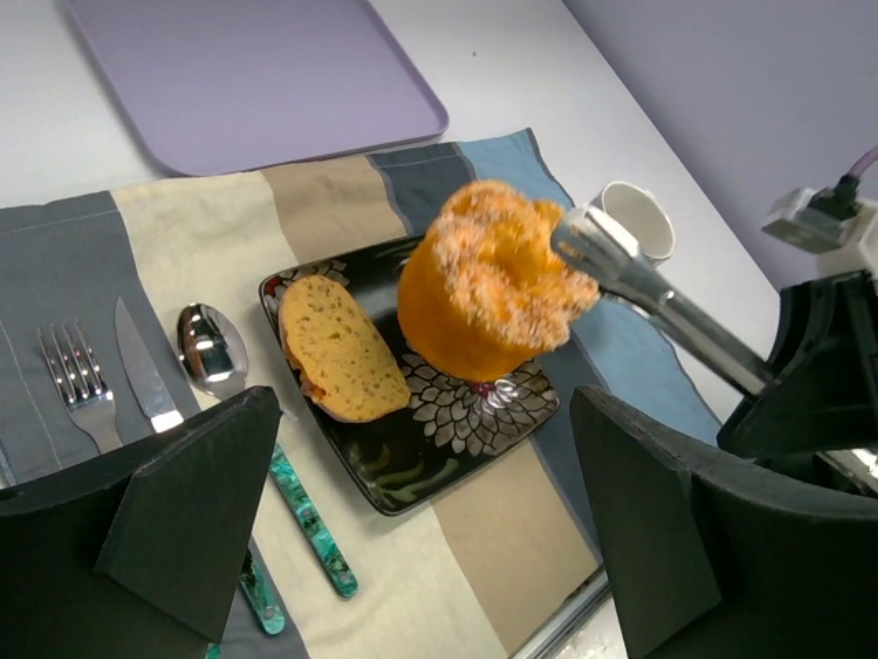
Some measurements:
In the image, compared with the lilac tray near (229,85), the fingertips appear lower.
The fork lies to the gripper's left.
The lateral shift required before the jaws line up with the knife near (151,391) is 176mm left.
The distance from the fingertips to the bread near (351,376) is 215mm.
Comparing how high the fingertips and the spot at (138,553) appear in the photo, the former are higher.
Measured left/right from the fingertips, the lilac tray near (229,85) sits 183mm left.
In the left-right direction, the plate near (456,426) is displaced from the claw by 16mm right.
